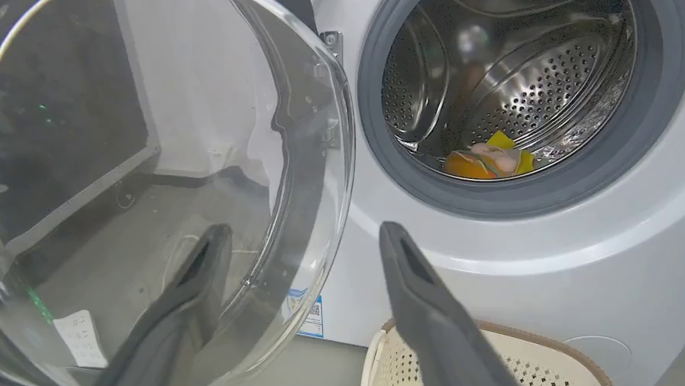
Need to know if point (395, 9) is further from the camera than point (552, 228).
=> No.
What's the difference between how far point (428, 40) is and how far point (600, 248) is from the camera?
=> 27.6 centimeters.
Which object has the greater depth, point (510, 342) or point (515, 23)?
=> Point (515, 23).
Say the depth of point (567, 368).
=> 52.4 centimeters.
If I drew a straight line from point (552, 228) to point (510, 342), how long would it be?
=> 18.1 centimeters.
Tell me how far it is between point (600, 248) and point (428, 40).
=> 49.3 centimeters.
